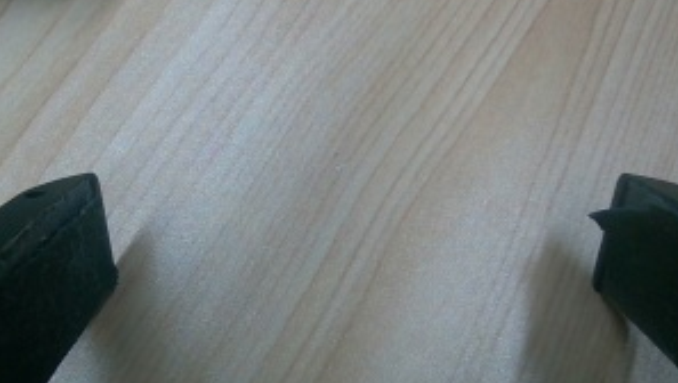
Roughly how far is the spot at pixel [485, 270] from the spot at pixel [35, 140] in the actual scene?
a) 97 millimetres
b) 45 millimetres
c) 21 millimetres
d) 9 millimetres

a

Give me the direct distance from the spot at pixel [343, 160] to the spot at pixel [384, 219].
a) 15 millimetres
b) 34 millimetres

a

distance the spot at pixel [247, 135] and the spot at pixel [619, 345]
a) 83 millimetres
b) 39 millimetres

a

